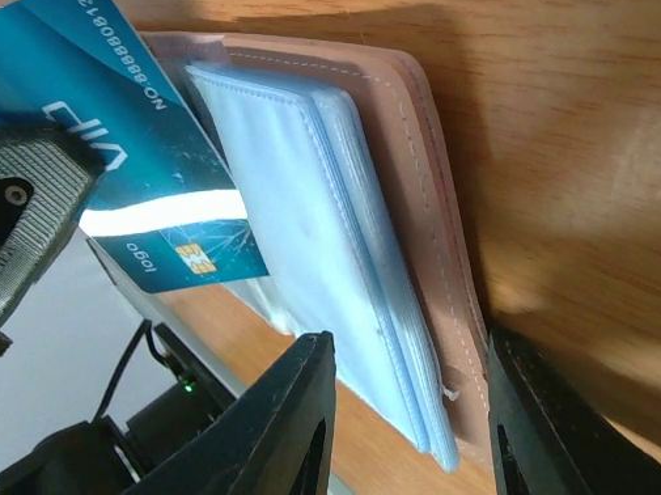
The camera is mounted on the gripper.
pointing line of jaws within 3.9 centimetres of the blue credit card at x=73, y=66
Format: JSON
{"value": false}

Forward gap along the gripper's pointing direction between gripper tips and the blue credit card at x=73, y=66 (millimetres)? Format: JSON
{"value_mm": 40}

